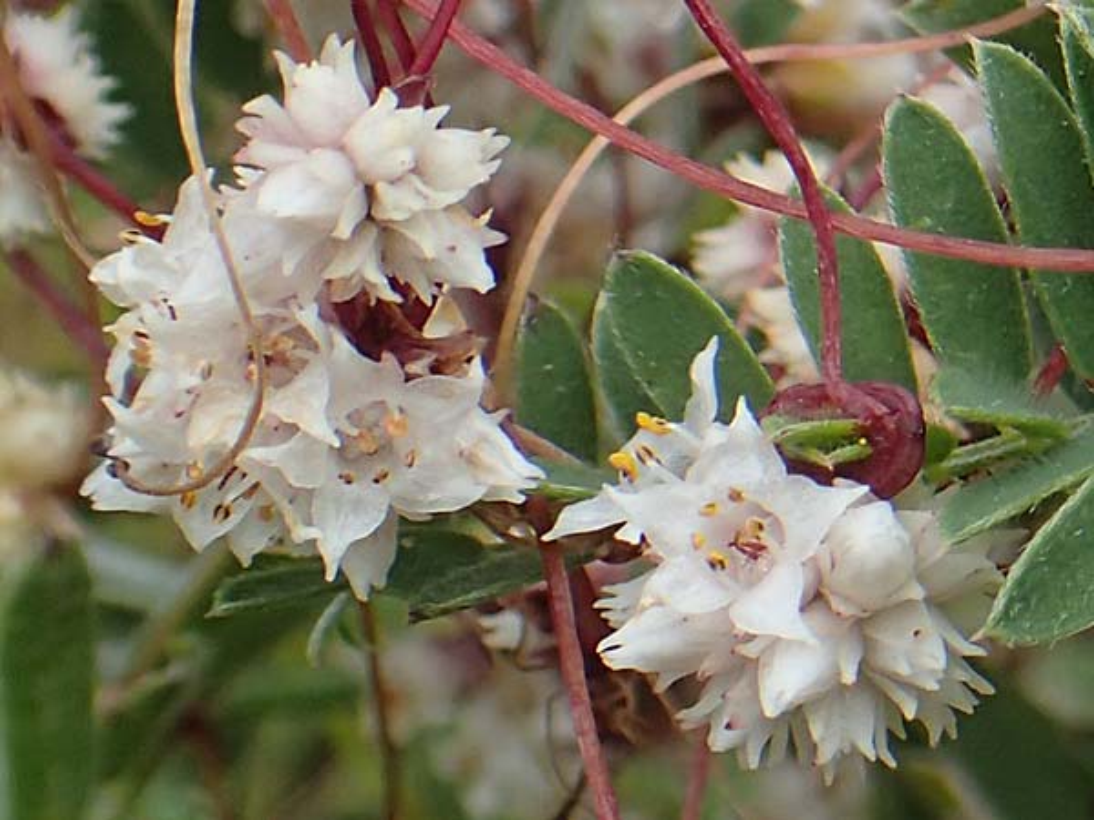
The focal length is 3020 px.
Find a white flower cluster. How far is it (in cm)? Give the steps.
Location: (314, 383)
Opposite edges: (248, 558), (352, 55)
Apparent span = √((352 − 248)² + (558 − 55)²) = 514 px
Physical span ≈ 1.1 cm
Depth = focal length × physical span / apparent span = 3020 × 1.1 / 514 = 6.5 cm
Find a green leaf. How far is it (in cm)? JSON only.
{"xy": [412, 578], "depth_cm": 6.9}
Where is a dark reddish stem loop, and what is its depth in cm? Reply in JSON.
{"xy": [876, 423], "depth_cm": 6.4}
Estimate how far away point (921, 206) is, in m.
0.068
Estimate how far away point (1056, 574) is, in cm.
6.3
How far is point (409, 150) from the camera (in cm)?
6.5
